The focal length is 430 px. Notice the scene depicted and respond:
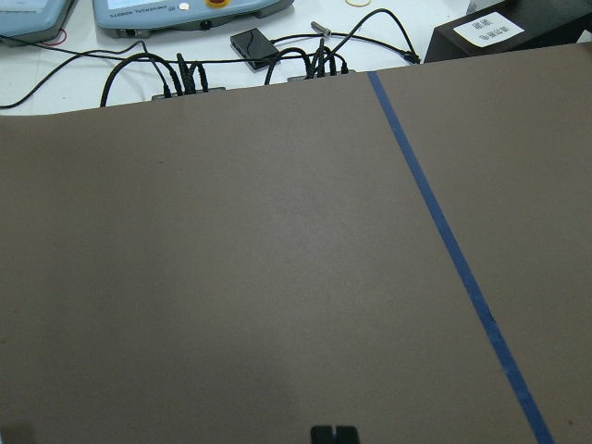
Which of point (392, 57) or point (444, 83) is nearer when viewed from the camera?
point (444, 83)

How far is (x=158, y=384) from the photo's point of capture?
0.891 ft

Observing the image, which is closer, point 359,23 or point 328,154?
point 328,154

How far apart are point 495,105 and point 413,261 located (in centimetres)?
20.2

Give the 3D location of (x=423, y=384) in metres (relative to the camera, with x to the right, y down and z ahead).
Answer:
(0.081, 0.105, 0.275)

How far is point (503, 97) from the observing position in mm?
425

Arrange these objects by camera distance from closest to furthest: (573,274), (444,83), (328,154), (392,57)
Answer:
(573,274) → (328,154) → (444,83) → (392,57)

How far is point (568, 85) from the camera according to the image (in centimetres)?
43.7

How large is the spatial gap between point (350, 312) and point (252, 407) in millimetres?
90

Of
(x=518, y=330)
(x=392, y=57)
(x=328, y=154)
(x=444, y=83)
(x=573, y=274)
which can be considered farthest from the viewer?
(x=392, y=57)

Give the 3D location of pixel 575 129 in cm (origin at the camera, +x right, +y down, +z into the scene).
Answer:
(26.3, -8.6, 40.3)

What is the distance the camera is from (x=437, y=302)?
306mm

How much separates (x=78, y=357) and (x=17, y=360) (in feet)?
0.129

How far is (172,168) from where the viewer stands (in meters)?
0.367

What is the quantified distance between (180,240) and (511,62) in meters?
0.389

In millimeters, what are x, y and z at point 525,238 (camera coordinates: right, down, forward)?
(180, 14, 337)

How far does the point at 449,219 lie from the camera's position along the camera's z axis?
34.5 cm

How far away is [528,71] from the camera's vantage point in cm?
44.8

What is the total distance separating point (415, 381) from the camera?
27.6 centimetres

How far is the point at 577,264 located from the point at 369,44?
1.438 feet

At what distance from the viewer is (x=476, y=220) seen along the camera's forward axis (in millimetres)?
345

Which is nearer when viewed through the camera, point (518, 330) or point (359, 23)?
point (518, 330)

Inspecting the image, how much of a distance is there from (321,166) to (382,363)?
6.71 inches
